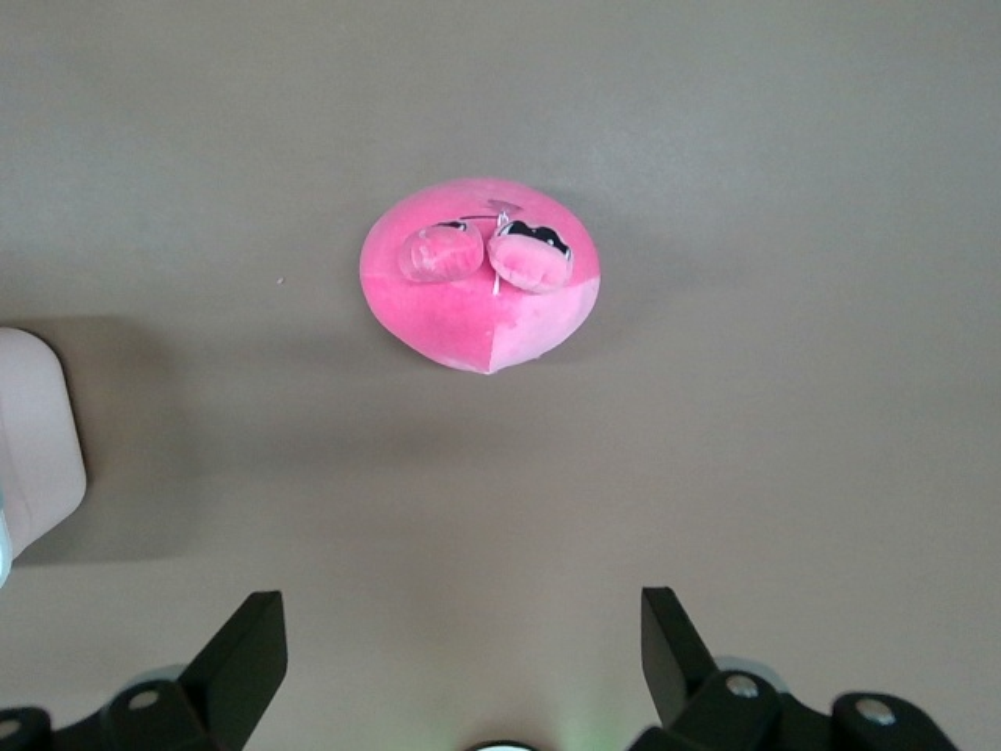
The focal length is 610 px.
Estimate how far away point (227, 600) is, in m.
0.646
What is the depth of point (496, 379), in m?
0.584
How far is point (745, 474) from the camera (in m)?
0.601
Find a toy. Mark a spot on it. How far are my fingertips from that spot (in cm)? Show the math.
Where the fingertips would meet: pixel (464, 598), depth ≈ 16.4 cm
Toy: pixel (480, 273), depth ≈ 39.9 cm
Forward = object depth − fingertip depth = 39.9 − 16.4 = 23.5 cm
Right of the fingertips ≈ -0.4 cm
Down from the fingertips ≈ -12.9 cm
Total distance = √(forward² + right² + down²) = √(23.5² + (-0.4)² + (-12.9)²) = 26.8 cm
